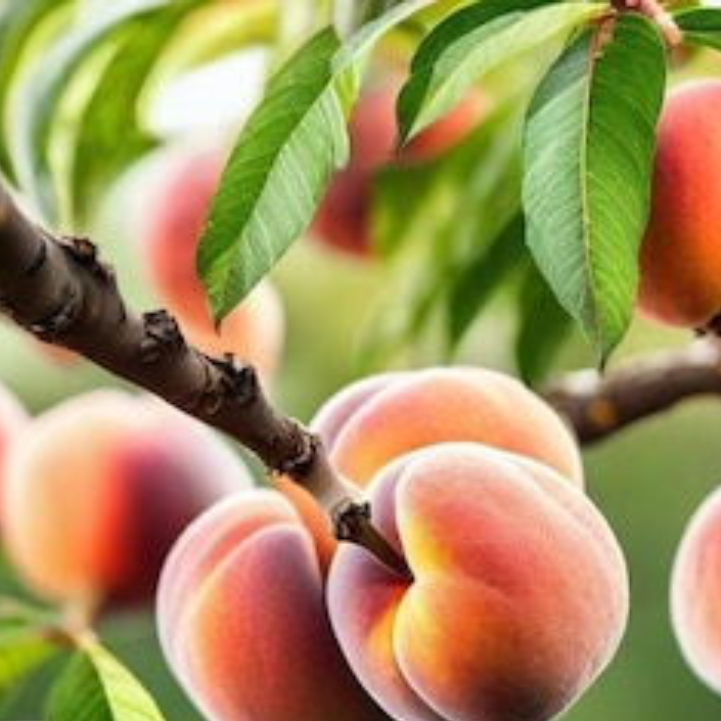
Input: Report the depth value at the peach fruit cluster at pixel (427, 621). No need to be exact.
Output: 78 centimeters
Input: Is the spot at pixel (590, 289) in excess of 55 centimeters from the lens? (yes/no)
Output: yes
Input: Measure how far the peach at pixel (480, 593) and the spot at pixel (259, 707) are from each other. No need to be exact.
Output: 8 centimeters
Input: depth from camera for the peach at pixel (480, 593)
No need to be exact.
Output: 78 centimeters
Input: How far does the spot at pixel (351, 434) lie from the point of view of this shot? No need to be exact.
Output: 85 centimeters
